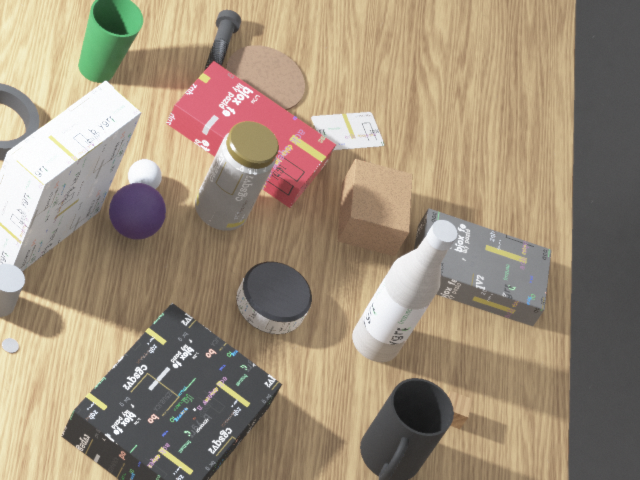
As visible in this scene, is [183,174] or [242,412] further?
[183,174]

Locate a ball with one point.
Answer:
(137, 211)

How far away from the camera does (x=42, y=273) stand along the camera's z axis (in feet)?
9.128

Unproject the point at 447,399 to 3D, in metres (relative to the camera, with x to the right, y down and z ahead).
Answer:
(0.144, 0.180, 2.731)

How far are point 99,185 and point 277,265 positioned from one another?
23.5 centimetres

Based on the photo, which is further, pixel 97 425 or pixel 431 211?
pixel 431 211

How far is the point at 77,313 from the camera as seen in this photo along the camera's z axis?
2.766 m

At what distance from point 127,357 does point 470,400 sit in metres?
0.425

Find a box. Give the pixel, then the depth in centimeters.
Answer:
(242, 103), 297.6 centimeters

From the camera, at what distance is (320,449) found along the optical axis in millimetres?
2765

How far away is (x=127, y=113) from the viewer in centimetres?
270.3

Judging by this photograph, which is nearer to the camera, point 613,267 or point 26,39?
point 26,39

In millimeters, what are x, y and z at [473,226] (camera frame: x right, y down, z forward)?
(189, -17, 2982)

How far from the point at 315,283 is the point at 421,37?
1.500 feet

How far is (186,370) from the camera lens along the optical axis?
2699 mm

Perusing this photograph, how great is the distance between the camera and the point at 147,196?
2.810 metres

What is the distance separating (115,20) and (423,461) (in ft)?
2.190

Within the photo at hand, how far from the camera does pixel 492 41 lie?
3.235 metres

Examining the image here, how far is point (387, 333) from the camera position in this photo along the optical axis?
9.241 ft
